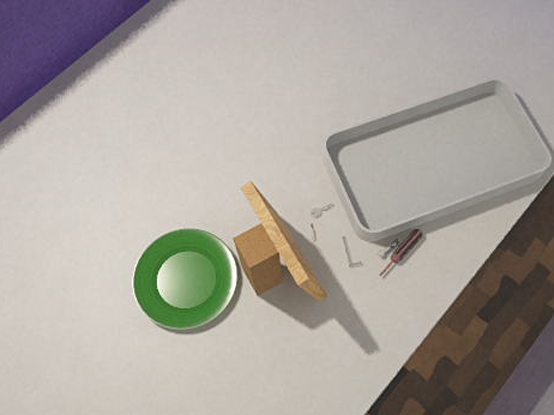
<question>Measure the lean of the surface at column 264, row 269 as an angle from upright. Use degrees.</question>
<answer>0</answer>
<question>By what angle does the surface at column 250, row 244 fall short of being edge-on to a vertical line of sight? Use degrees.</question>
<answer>90</answer>
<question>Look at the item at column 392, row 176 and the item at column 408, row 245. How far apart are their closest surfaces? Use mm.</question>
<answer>8</answer>
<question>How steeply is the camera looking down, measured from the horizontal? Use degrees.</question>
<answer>68</answer>
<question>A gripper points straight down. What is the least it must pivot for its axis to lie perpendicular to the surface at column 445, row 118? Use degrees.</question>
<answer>0</answer>
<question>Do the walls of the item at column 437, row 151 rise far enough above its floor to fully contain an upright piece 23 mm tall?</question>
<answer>Yes</answer>
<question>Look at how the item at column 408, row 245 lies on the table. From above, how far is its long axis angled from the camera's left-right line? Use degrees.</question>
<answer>46</answer>
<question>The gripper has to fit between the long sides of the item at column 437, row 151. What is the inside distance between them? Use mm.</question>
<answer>206</answer>
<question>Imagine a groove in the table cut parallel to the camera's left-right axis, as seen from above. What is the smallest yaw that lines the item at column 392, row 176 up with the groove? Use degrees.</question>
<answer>20</answer>
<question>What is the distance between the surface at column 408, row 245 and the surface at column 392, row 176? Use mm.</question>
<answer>145</answer>
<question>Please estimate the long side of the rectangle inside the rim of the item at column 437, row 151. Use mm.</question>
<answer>386</answer>
